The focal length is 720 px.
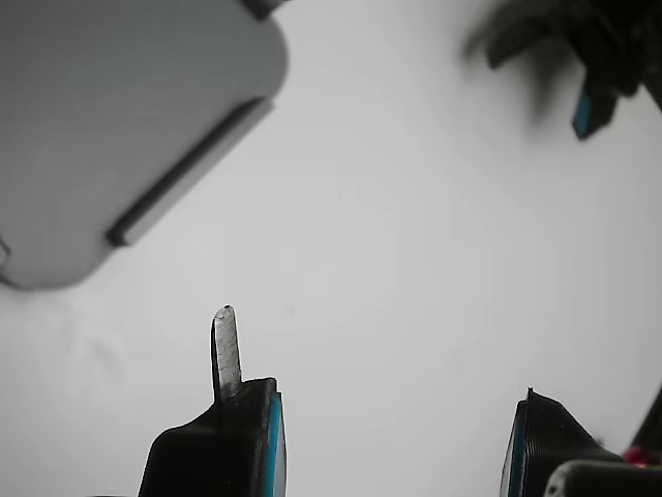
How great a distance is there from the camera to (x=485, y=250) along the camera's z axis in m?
0.459

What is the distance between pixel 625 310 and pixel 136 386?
401 millimetres

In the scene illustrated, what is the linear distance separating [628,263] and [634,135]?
0.114 metres

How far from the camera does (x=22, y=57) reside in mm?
256

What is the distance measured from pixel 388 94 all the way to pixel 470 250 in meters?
0.112

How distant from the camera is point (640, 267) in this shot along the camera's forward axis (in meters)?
0.564

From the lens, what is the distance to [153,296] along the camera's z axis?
339 millimetres

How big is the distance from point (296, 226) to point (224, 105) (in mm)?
96

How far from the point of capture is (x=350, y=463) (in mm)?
400

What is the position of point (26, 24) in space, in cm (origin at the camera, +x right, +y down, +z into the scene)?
(-13.4, -10.2, 25.6)

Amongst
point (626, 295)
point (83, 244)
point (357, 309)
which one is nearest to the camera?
point (83, 244)

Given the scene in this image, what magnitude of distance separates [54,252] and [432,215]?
24.2 cm

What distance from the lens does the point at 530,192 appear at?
48.3cm

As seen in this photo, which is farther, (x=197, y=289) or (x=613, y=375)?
(x=613, y=375)

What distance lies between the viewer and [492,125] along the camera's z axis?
46.5cm

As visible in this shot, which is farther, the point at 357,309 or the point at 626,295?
the point at 626,295

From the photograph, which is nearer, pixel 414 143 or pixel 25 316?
pixel 25 316

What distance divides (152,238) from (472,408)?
23.6 cm

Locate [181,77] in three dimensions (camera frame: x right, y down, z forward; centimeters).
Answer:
(-7.0, -8.2, 29.5)

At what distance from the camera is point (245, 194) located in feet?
1.202

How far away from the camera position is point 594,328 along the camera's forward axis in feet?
1.724

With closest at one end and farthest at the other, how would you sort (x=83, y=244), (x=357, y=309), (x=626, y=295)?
(x=83, y=244)
(x=357, y=309)
(x=626, y=295)

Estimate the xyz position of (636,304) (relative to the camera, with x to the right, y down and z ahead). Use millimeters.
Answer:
(251, 34, 561)
